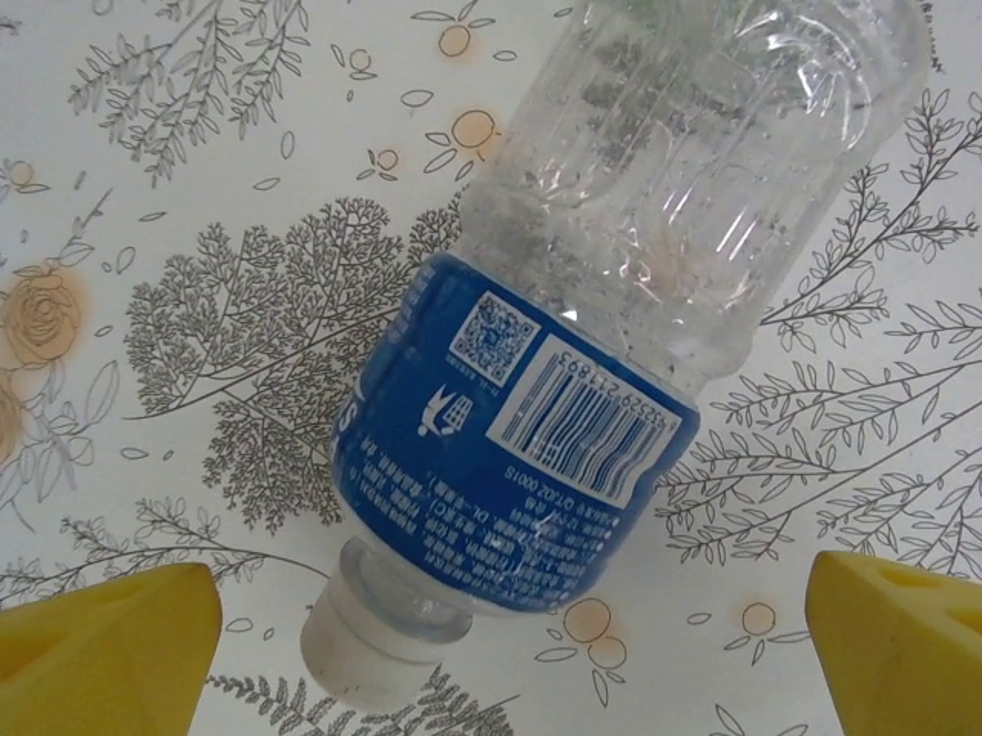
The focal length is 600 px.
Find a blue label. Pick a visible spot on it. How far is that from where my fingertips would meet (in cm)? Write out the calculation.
Where the fingertips would meet: at (507, 587), depth ≈ 9.4 cm
Blue label: at (502, 451), depth ≈ 9.5 cm
Ahead = object depth - fingertip depth = 9.5 - 9.4 = 0.1 cm
Right of the fingertips ≈ -0.1 cm
Down from the fingertips ≈ -2.1 cm
Distance = √(ahead² + right² + down²) = √(0.1² + (-0.1)² + (-2.1)²) = 2.1 cm
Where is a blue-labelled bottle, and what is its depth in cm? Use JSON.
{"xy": [691, 134], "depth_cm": 15.0}
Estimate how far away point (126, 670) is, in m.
0.074
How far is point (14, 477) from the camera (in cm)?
18.3
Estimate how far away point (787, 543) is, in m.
0.149
